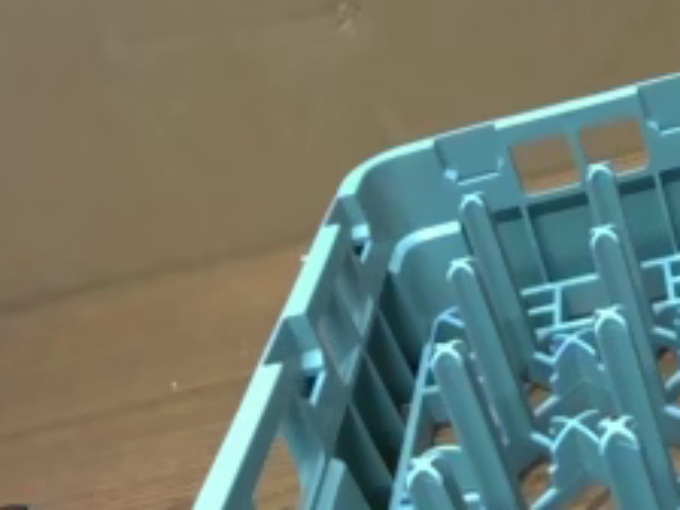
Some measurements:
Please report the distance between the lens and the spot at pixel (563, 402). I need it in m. Looks like 0.416 m.
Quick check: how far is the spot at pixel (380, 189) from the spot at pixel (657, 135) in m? Approximately 0.128 m.
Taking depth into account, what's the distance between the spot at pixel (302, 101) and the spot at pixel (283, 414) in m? I get 0.339 m.
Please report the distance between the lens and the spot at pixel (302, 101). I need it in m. 0.635 m.
